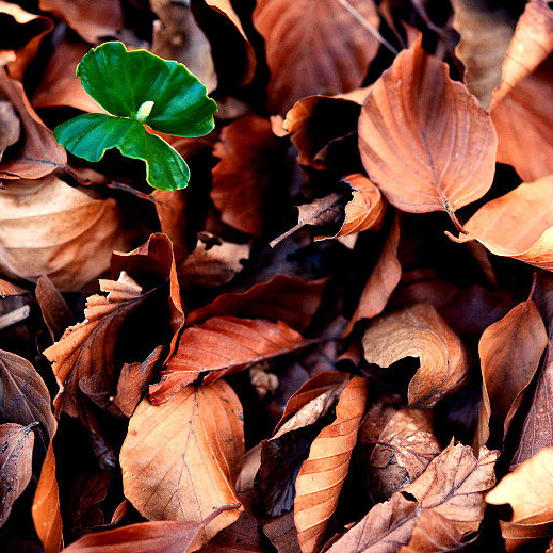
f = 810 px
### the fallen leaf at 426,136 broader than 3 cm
Yes.

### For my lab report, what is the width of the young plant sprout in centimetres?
4.2 cm.

